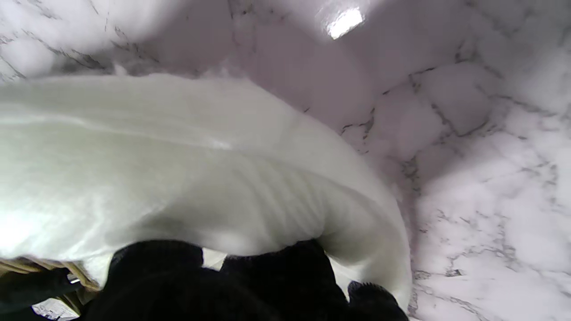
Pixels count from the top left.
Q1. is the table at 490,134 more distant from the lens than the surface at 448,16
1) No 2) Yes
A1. 2

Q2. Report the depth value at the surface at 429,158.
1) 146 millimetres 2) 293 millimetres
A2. 1

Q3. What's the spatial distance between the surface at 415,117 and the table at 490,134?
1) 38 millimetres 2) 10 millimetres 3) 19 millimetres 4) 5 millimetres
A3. 1

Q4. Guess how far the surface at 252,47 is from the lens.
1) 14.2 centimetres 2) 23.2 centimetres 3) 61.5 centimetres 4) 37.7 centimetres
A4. 1

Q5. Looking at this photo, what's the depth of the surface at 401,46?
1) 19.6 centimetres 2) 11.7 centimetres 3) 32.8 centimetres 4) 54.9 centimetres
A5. 2

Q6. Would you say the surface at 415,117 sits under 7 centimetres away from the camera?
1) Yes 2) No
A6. 2

